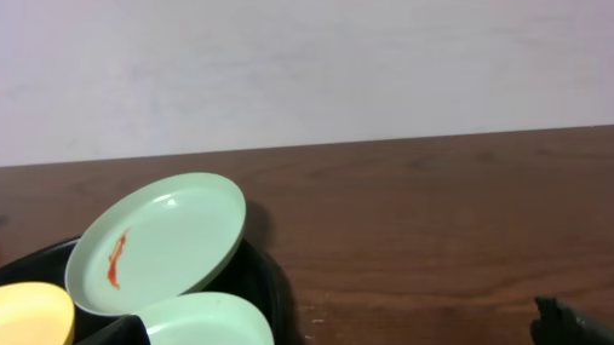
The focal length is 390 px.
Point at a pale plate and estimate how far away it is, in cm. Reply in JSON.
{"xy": [177, 220], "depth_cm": 42.2}
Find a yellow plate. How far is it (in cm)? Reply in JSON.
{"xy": [10, 323], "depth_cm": 35.1}
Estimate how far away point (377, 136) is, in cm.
60.6
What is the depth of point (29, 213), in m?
0.55
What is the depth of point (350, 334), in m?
0.30
